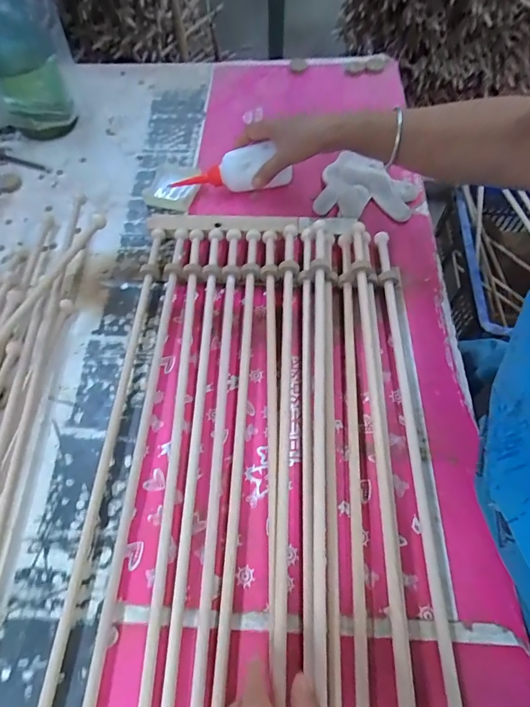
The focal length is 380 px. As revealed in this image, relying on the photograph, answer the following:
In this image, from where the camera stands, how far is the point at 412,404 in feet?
1.363

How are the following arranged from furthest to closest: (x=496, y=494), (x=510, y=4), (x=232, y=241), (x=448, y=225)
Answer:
(x=510, y=4)
(x=448, y=225)
(x=232, y=241)
(x=496, y=494)

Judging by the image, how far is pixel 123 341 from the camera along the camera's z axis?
0.469 meters

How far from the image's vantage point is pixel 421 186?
566 millimetres

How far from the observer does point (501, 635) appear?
315 mm

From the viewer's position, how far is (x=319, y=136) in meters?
0.476

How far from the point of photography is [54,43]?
613mm

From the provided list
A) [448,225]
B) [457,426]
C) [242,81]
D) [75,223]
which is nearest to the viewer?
[457,426]

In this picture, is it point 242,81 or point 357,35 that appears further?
point 357,35

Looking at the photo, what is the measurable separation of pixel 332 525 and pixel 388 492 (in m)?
0.064

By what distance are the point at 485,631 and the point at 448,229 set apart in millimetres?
894

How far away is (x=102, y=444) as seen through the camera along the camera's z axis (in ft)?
1.348

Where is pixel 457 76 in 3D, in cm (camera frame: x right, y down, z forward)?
(65.4, -94.1, 130.5)

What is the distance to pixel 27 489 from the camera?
15.42 inches

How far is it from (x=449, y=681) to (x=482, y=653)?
0.121 ft

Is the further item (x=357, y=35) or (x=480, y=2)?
(x=357, y=35)

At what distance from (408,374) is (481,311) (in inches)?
16.74

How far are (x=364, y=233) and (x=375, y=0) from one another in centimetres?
116.9

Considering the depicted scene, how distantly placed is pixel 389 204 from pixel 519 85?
122.7 cm

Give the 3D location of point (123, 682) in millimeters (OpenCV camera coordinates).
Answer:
(-115, 268, 312)

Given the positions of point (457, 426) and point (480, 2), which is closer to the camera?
point (457, 426)

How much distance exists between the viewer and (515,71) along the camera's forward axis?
1.282 metres

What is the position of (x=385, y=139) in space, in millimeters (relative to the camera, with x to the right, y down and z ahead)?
(158, -281, 503)
